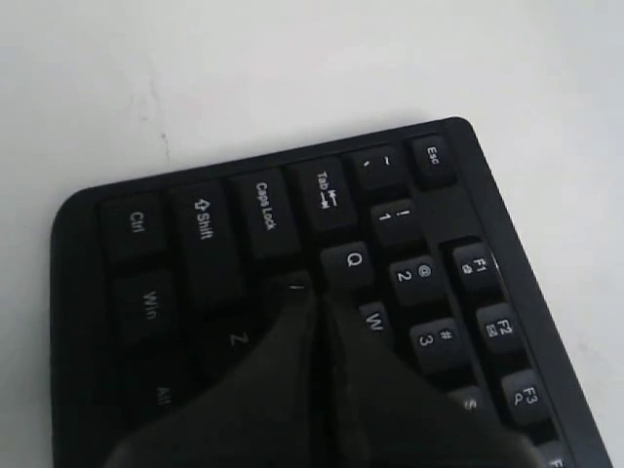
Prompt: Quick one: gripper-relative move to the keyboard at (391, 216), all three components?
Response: 2 centimetres to the right, 2 centimetres up and 4 centimetres forward

